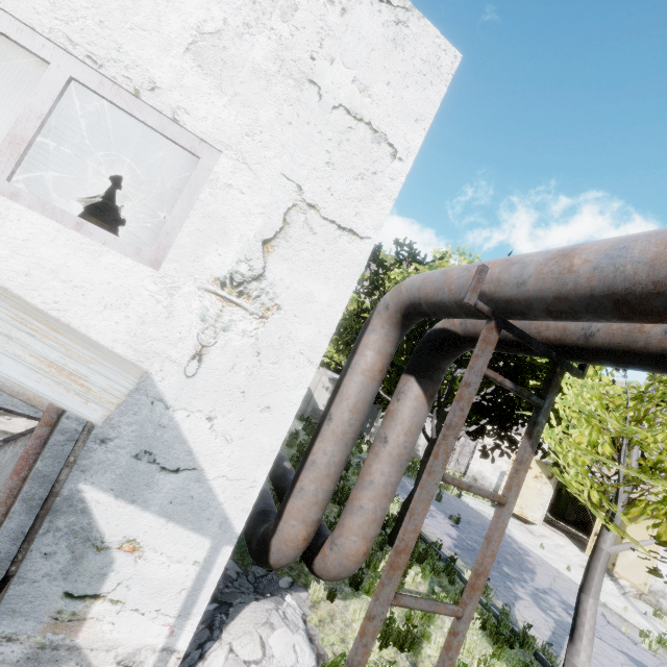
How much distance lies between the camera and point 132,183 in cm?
1273

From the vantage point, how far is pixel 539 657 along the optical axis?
7117mm

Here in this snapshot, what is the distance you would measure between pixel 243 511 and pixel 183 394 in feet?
4.65

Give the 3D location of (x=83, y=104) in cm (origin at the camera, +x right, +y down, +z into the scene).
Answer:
(-600, -550, 802)

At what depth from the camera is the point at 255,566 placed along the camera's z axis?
5969 mm

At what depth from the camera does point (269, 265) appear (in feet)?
11.5

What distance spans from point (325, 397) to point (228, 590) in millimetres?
18517

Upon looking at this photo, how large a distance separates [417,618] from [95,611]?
18.6ft

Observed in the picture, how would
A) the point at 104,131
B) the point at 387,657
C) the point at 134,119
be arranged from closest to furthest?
the point at 134,119
the point at 387,657
the point at 104,131

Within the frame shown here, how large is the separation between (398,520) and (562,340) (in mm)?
8227

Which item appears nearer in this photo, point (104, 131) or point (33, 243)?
point (33, 243)

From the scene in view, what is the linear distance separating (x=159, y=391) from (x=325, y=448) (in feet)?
7.14

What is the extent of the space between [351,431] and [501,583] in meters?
10.2

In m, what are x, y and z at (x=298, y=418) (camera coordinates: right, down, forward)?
(-2.26, 5.50, 21.61)

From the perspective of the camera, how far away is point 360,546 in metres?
4.59

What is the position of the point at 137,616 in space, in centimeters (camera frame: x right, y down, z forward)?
(-190, 274, 323)

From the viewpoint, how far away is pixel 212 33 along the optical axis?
317 centimetres

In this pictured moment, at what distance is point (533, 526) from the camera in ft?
69.1

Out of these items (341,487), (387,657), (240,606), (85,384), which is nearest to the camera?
(85,384)

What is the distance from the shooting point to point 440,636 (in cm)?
598

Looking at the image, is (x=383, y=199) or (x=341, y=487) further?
(x=341, y=487)

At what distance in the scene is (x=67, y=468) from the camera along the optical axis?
285 cm

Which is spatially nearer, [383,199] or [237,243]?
[237,243]
